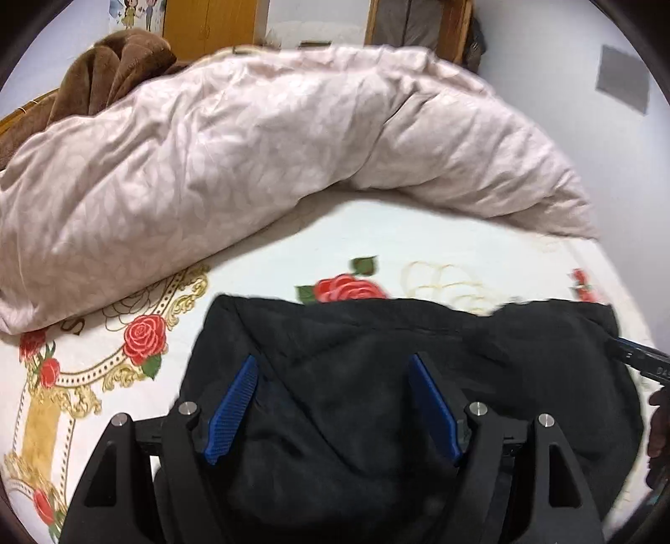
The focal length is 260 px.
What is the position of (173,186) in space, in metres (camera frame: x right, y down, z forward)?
(-0.158, -0.100, 0.208)

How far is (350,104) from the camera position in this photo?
11.74 inches

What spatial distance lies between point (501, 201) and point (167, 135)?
0.56 metres

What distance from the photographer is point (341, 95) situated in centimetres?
28.9

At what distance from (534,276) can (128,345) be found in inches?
24.34

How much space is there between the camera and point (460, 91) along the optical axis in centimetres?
35.0

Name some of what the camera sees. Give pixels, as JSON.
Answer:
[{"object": "black garment", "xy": [377, 334]}]

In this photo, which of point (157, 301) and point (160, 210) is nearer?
point (160, 210)

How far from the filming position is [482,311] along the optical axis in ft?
0.97

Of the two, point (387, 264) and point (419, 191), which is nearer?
point (387, 264)

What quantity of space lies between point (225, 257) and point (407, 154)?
0.33 m

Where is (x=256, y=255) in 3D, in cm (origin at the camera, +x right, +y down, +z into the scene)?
(-9.7, -4.1, 32.2)

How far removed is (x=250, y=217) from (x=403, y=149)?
0.27m

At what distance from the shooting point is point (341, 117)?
300mm

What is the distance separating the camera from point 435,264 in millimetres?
345

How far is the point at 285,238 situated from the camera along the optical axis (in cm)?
34.9

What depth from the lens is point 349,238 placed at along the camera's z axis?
14.29 inches

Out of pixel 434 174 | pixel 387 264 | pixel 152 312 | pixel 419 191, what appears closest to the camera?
pixel 152 312
